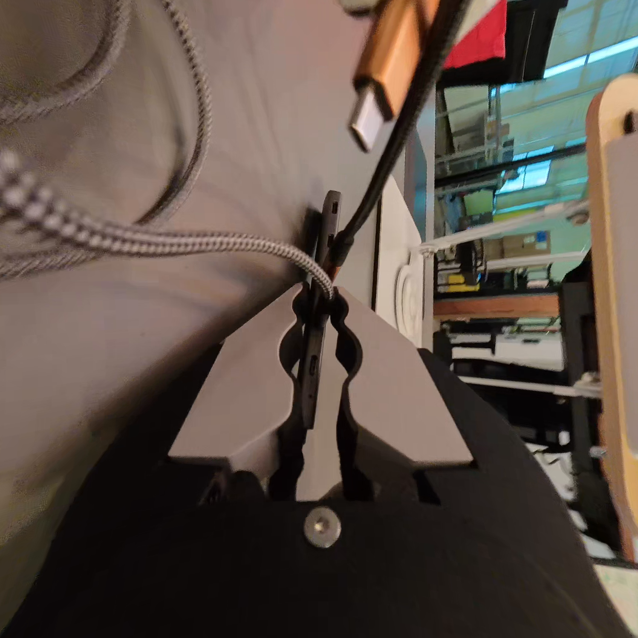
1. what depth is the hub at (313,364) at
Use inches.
5.0 inches
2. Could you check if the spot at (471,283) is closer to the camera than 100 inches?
yes
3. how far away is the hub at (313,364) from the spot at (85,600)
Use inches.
3.7 inches
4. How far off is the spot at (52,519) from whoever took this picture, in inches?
2.7 inches
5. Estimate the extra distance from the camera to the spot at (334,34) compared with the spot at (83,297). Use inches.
4.9 inches
